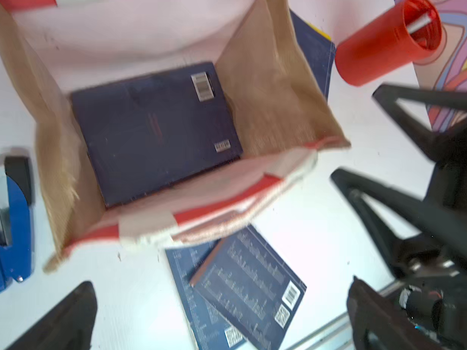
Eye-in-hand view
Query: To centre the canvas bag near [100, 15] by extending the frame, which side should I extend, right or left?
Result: left
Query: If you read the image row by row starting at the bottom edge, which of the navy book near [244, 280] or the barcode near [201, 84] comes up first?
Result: the navy book
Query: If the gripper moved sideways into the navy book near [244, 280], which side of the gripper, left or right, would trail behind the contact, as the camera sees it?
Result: left
